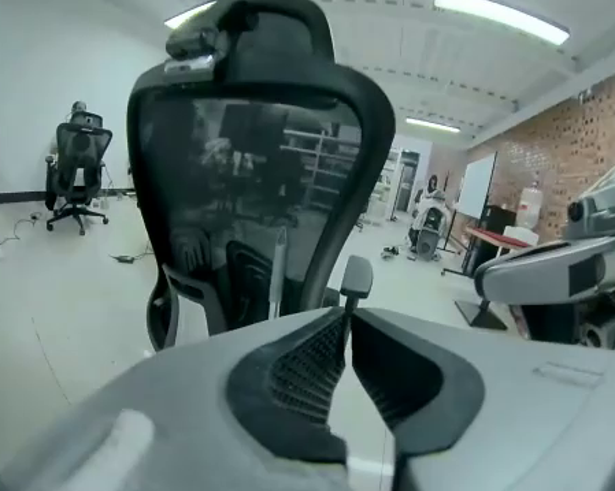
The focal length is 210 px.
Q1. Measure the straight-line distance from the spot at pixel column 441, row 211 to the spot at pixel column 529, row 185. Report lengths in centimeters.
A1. ~129.7 cm.

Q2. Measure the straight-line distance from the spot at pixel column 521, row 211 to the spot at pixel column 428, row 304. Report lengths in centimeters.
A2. ~150.9 cm.

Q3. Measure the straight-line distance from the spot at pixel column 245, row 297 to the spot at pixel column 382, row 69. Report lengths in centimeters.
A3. ~375.4 cm.

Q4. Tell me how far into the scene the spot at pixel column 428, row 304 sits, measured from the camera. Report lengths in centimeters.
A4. ~165.5 cm.

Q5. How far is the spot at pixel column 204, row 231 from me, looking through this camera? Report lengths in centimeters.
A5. ~37.9 cm.

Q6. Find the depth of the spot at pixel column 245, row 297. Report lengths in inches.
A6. ~16.3 in.

